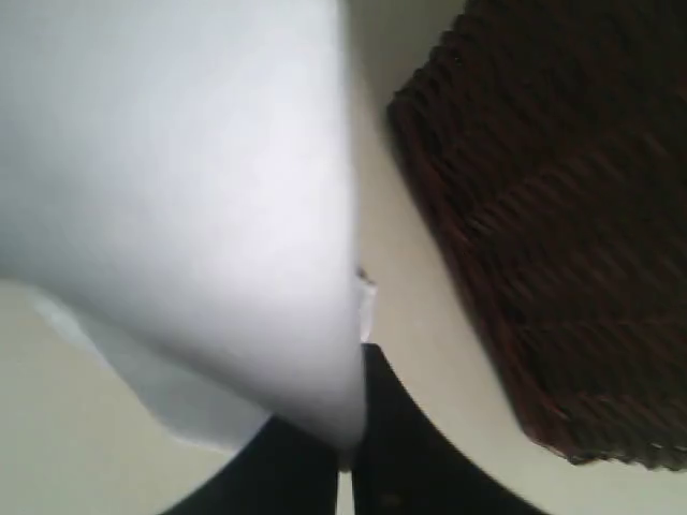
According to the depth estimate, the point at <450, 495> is 6 centimetres from the camera.
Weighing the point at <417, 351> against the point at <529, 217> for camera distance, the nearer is the point at <529, 217>.
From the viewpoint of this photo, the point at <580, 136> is 23 centimetres away.
